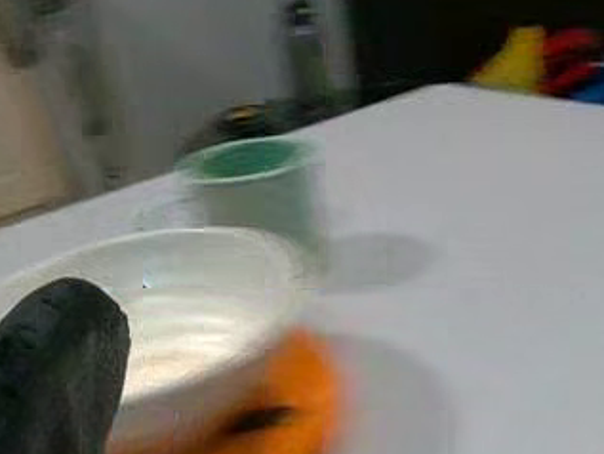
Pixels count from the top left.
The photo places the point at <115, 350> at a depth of 96 mm.
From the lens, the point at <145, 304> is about 410 mm away.
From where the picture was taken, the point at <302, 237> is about 505 mm away.
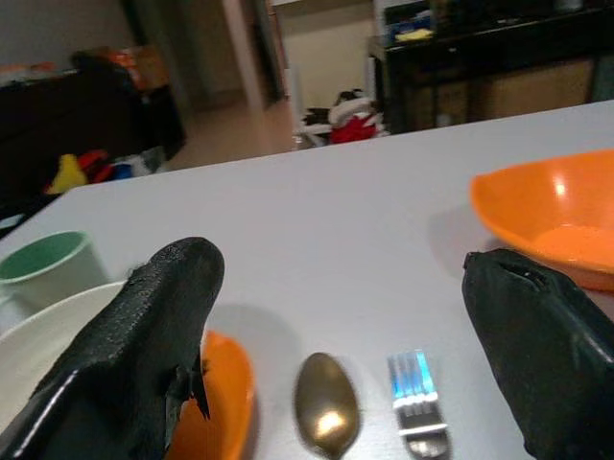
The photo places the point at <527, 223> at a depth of 367 mm.
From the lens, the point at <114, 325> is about 61 mm away.
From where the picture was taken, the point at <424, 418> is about 237 mm away.
